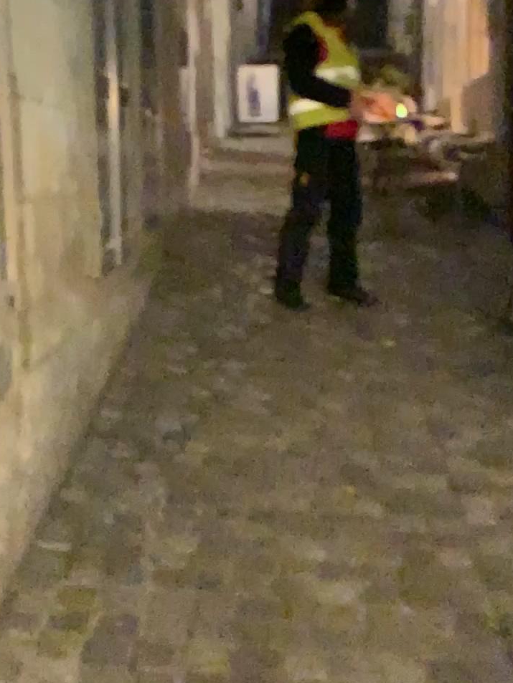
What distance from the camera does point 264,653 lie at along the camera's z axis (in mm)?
2456

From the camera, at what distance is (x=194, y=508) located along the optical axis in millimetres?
3241

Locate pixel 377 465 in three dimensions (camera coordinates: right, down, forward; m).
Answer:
(0.38, 0.39, 3.61)

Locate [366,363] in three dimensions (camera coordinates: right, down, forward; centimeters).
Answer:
(46, 9, 472)

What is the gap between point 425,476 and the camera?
3514 millimetres

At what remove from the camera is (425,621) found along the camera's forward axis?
2616mm

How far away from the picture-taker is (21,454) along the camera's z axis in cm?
295

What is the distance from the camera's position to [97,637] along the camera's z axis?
2.49 metres

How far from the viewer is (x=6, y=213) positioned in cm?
292

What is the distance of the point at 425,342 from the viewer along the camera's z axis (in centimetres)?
500

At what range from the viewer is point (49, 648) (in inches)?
95.7
